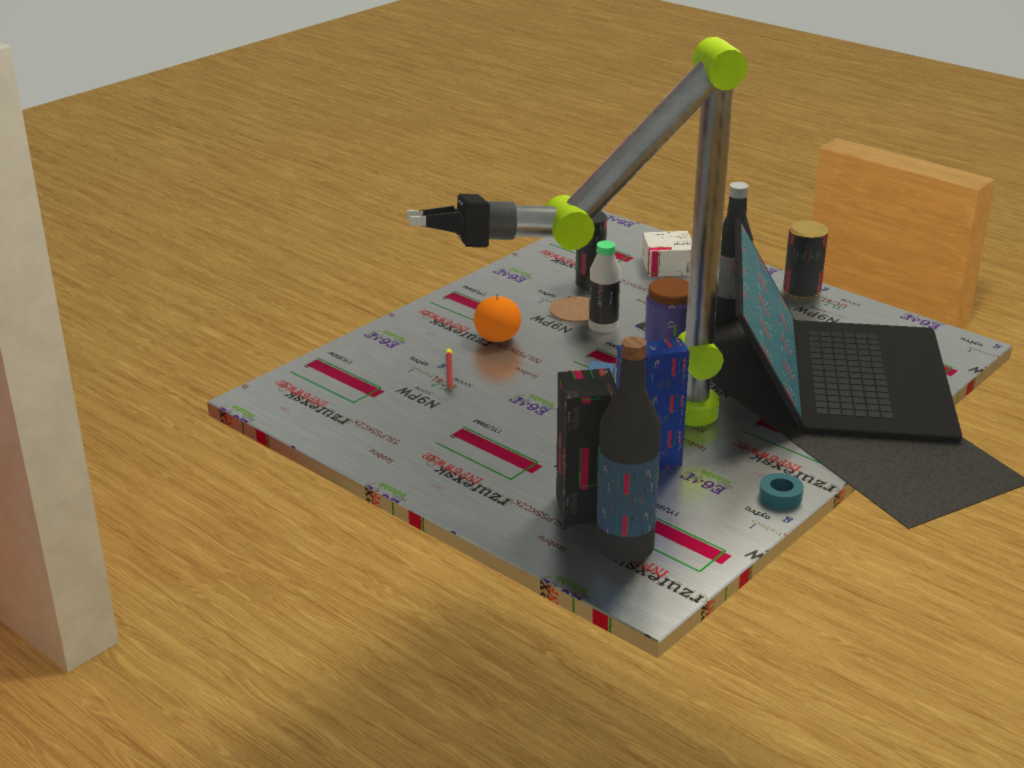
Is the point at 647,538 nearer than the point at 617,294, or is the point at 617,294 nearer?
the point at 647,538

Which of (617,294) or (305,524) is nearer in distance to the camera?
(617,294)

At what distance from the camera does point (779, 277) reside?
2.558 metres

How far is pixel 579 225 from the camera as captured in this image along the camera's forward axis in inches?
73.22

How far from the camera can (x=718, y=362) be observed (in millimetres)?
2079

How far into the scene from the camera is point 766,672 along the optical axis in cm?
304.3

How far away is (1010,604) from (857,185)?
1574mm

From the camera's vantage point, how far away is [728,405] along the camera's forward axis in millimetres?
2177

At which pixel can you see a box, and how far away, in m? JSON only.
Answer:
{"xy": [580, 440], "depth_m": 1.846}

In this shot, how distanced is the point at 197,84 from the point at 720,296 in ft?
14.892

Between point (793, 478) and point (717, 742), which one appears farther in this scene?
point (717, 742)

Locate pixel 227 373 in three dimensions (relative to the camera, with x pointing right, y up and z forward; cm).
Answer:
(-82.5, 3.0, 415.8)

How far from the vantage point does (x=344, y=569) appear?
11.011 feet

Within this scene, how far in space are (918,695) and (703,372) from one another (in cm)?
125.4

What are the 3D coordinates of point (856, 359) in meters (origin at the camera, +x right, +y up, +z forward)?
(0.545, 0.039, 2.268)

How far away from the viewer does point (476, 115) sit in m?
6.047

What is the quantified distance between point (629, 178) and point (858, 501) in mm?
1939

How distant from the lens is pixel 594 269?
233.7 cm
